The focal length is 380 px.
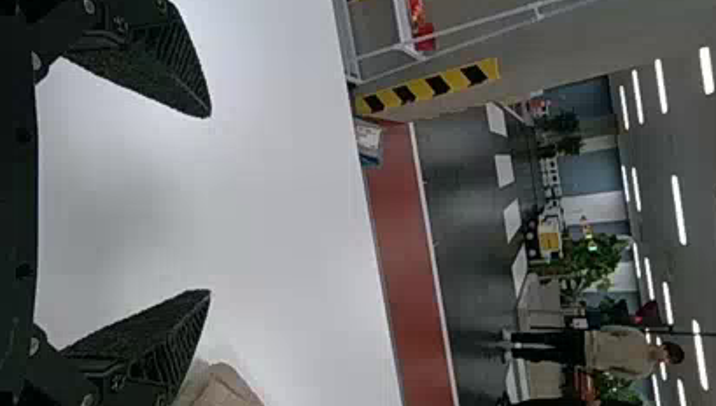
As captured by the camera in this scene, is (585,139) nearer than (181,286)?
No

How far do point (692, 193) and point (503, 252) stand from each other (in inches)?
123.96

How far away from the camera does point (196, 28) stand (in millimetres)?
292

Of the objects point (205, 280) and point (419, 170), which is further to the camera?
point (419, 170)

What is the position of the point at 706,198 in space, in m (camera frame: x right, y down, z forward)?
(4.936, -0.062, 5.354)

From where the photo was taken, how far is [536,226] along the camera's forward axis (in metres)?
8.376

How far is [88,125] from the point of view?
216mm

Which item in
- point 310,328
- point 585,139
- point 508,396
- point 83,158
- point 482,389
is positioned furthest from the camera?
point 585,139

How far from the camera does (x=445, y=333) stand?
3.087 metres

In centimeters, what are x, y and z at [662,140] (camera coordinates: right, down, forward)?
(573.7, -117.2, 710.8)

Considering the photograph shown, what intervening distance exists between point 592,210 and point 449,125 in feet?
37.330

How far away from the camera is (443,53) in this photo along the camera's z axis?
1910mm

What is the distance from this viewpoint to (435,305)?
2.966m

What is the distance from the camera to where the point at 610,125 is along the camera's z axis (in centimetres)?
1224.4

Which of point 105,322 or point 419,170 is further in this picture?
point 419,170

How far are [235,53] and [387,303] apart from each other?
6.898 ft

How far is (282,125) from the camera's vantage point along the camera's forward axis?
36.6 cm

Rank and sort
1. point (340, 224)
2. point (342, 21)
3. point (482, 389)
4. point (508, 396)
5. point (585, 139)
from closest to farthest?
point (340, 224) < point (342, 21) < point (482, 389) < point (508, 396) < point (585, 139)

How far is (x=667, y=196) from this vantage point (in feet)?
23.924

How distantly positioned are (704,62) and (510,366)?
15.009ft

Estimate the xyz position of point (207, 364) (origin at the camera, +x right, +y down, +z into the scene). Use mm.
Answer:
(-105, 113, 262)

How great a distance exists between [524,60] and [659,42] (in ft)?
2.104

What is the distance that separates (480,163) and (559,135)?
9.406 metres
